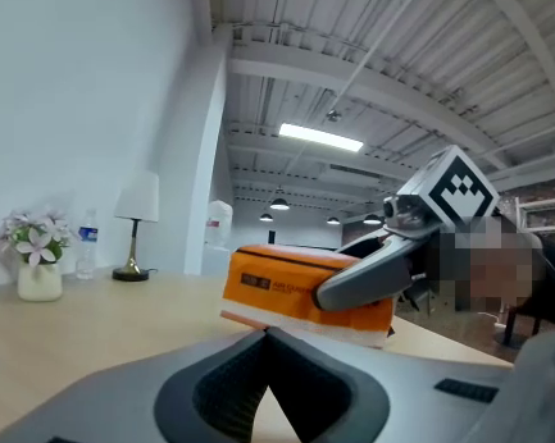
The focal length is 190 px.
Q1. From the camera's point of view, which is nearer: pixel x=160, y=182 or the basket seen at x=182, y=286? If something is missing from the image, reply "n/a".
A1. n/a

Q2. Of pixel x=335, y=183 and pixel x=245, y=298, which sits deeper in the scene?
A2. Pixel x=335, y=183.

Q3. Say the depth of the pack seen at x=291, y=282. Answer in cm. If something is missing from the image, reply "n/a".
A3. About 16.7 centimetres.

